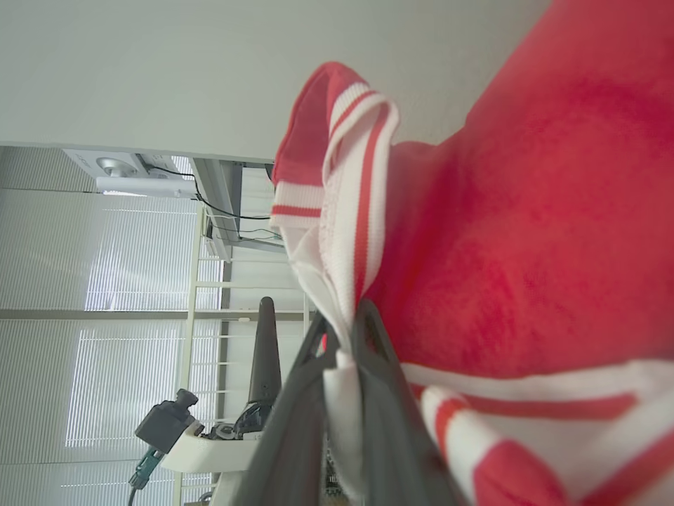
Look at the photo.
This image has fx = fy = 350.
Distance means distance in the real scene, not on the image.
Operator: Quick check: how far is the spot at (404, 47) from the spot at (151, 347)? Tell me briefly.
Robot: Somewhere around 2.22 meters.
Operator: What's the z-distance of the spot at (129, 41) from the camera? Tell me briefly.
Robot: Maybe 0.68 meters.
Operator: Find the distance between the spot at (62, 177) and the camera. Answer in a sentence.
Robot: I'd estimate 1.87 meters.
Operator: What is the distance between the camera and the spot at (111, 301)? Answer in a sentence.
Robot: Its depth is about 2.24 meters.
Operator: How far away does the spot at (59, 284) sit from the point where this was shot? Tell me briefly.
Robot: Approximately 2.12 meters.
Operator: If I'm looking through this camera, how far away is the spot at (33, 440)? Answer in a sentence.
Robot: Its depth is about 1.96 meters.
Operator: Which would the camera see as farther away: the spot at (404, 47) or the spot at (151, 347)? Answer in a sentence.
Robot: The spot at (151, 347) sits farther back.
